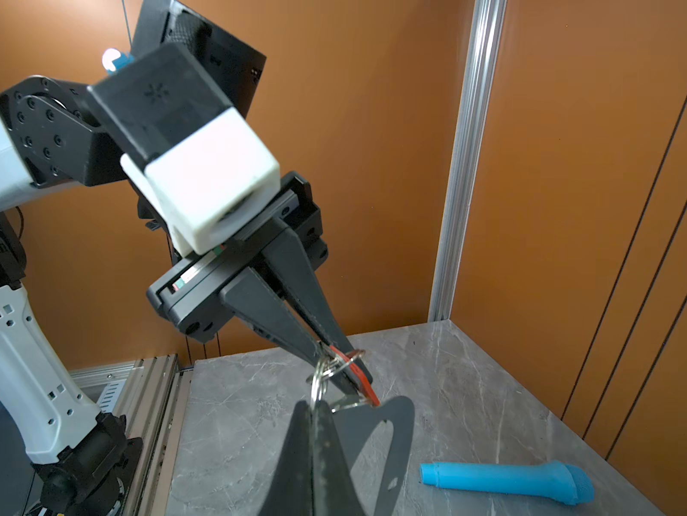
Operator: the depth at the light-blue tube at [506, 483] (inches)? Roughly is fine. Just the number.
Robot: 18
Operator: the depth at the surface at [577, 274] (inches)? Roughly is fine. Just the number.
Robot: 22
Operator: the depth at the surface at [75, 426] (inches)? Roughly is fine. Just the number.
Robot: 13
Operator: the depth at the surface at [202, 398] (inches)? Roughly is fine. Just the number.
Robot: 23
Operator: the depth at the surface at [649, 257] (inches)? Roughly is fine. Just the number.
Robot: 18
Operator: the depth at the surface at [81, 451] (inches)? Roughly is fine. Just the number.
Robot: 13
